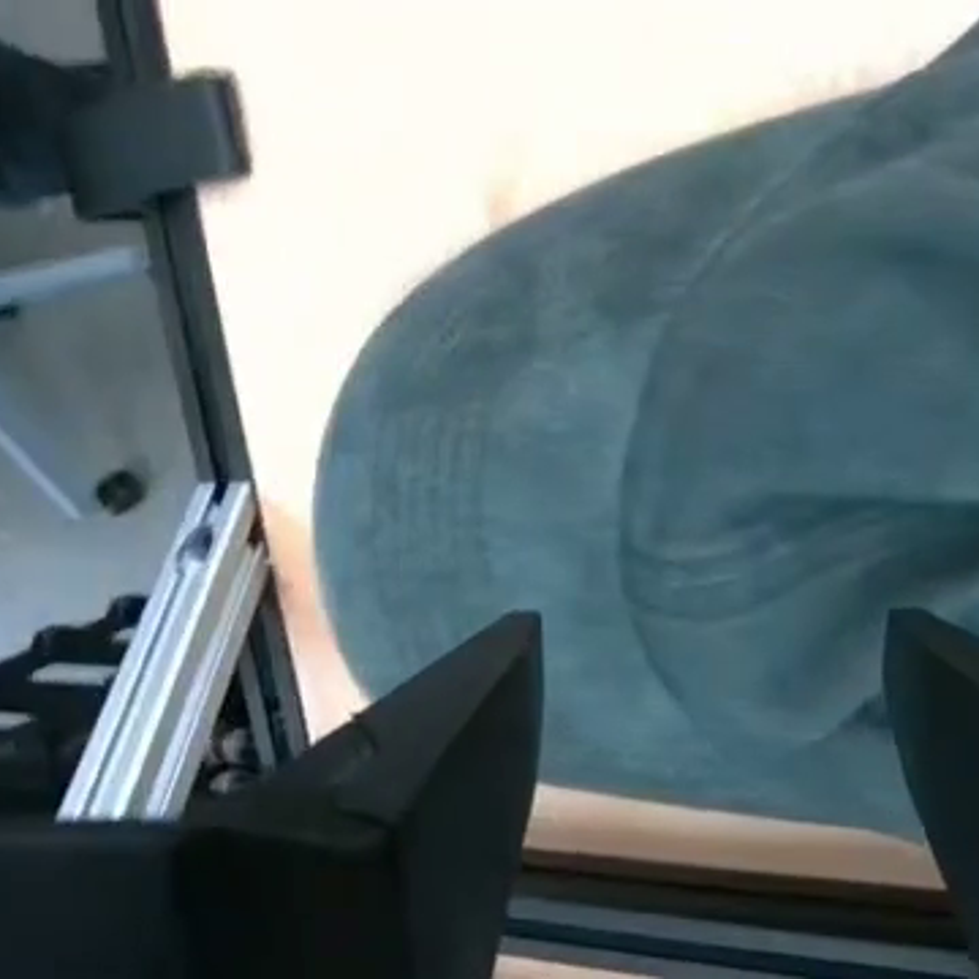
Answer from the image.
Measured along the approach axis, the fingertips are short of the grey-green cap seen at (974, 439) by 44 mm.
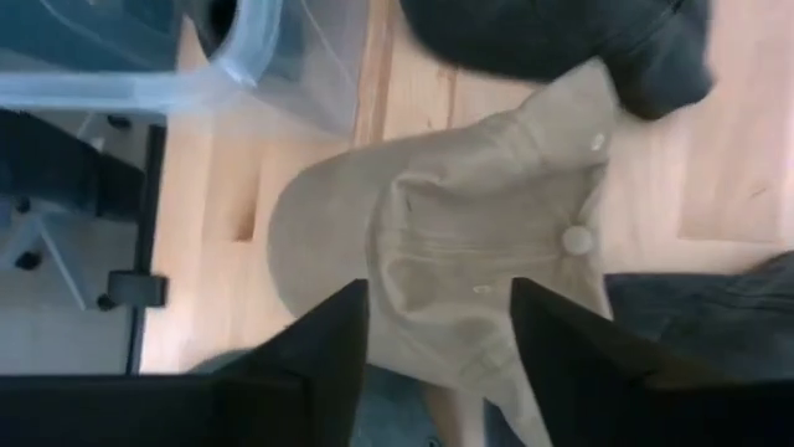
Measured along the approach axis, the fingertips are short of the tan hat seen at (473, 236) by 106 mm.
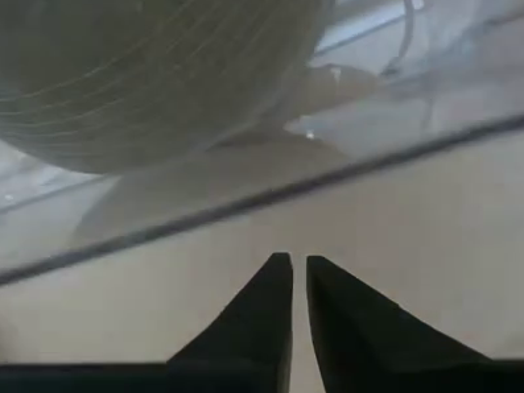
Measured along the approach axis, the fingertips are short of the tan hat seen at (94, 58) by 16 mm.
